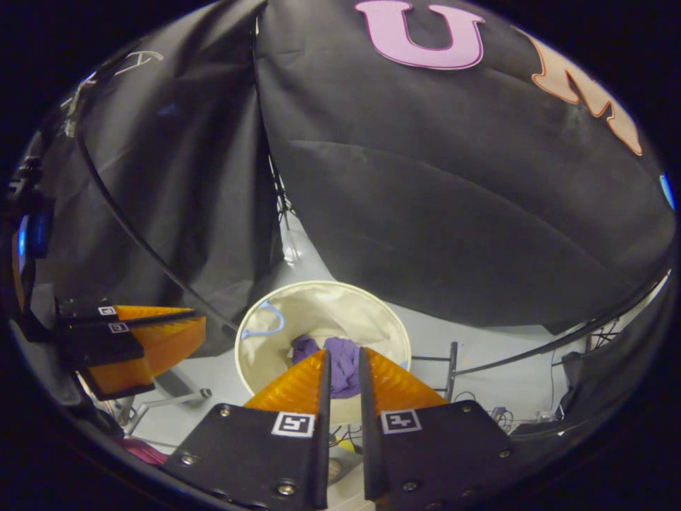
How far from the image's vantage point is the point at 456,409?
0.195 ft

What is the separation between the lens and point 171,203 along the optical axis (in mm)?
511

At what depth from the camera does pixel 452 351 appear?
27.15 inches

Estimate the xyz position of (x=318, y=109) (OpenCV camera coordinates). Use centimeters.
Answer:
(-6.1, -44.9, 49.3)

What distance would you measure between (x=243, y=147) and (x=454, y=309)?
905mm

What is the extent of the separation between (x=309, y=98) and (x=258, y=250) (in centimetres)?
56.1

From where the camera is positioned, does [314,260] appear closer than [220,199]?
No

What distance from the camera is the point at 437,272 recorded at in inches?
24.72

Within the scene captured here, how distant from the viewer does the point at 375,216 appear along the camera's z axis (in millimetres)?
611

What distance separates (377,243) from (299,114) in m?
0.495

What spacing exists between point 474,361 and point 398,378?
82.0 centimetres

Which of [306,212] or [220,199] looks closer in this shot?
[220,199]

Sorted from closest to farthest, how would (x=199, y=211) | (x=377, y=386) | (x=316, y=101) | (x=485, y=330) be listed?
(x=377, y=386) → (x=316, y=101) → (x=199, y=211) → (x=485, y=330)

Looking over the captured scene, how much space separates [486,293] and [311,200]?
640 millimetres

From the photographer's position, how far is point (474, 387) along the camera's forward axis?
0.598 metres

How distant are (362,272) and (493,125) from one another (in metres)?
0.642

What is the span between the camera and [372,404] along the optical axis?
79 millimetres

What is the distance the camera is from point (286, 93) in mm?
485

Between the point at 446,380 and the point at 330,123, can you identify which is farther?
the point at 446,380

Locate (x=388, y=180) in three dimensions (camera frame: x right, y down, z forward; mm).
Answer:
(120, -213, 531)

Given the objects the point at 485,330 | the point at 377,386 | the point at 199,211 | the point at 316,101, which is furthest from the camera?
the point at 485,330

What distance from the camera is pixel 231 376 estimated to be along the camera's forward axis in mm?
708

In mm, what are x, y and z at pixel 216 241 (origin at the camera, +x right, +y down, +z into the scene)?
(-389, -51, 636)
